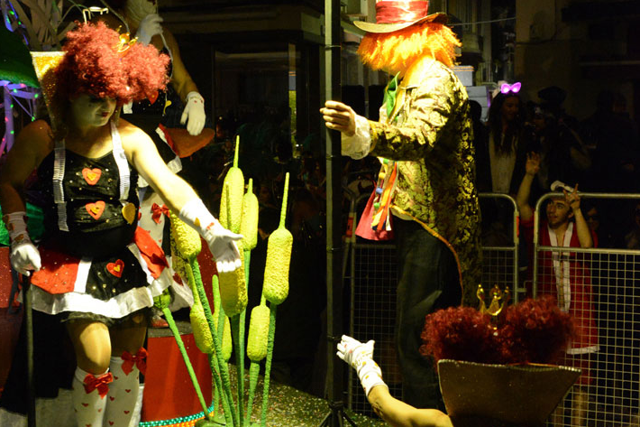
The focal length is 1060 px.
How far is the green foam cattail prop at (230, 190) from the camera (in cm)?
348.6
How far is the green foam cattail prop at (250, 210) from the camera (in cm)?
348.0
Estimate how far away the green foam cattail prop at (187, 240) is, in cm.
348.2
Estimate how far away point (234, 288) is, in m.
3.48
